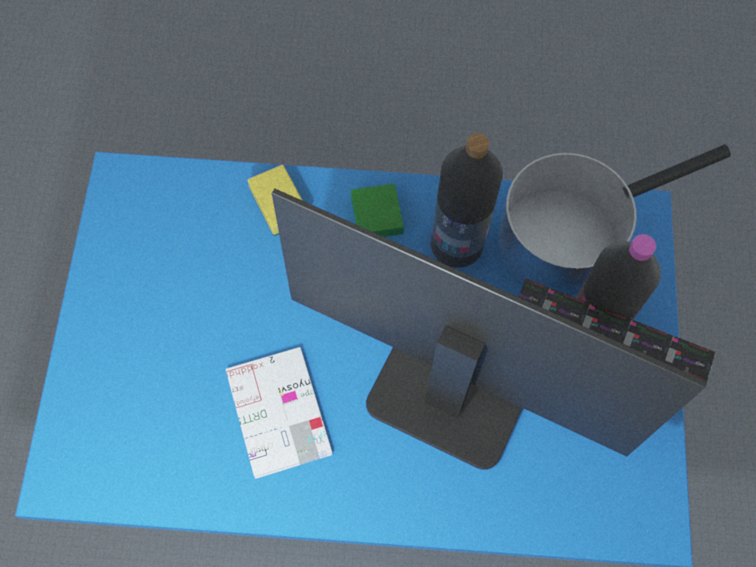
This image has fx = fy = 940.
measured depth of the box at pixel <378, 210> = 5.1 ft.
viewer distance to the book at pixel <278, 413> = 4.6 ft.
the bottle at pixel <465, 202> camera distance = 4.4 ft.
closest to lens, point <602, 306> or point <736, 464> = Point <602, 306>.
